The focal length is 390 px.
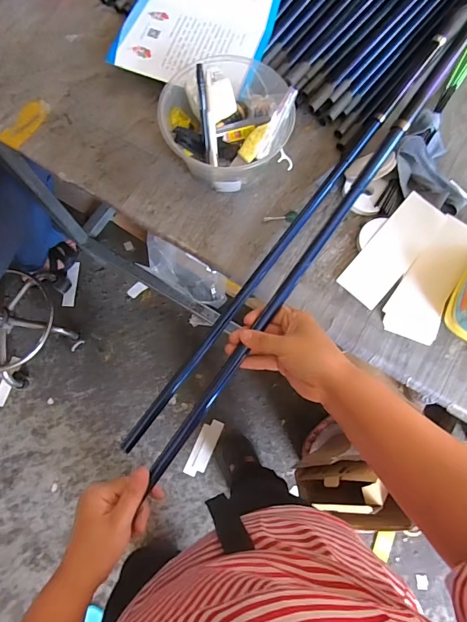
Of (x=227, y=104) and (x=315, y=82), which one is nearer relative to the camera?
(x=227, y=104)

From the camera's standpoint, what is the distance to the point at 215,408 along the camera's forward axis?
130.9 centimetres

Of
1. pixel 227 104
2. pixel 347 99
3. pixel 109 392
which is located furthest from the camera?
pixel 109 392

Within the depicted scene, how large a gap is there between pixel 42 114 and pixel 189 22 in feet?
0.866

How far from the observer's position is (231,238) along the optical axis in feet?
1.782

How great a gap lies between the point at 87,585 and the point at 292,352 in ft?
0.920

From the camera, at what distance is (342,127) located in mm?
575

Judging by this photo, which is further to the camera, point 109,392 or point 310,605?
point 109,392

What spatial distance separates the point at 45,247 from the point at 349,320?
104.9 centimetres

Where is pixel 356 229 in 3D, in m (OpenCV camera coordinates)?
(0.171, -0.113, 0.545)

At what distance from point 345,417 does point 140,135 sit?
47.5 cm

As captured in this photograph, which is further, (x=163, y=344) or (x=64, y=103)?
(x=163, y=344)

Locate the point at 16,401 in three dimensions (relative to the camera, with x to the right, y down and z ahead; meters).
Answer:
(-0.707, 0.296, 1.274)

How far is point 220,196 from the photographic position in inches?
22.08

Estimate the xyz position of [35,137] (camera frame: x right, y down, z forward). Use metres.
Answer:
(-0.293, -0.257, 0.578)

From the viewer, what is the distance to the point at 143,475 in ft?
1.294

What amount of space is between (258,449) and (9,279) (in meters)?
1.015

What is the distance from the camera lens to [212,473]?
4.023ft

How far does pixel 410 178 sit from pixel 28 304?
1270 mm

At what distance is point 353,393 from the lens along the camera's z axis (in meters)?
0.358

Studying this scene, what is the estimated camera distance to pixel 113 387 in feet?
4.179

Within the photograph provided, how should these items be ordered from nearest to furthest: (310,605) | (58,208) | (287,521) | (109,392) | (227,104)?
(310,605)
(287,521)
(227,104)
(58,208)
(109,392)

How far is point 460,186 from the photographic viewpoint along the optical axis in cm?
55.7
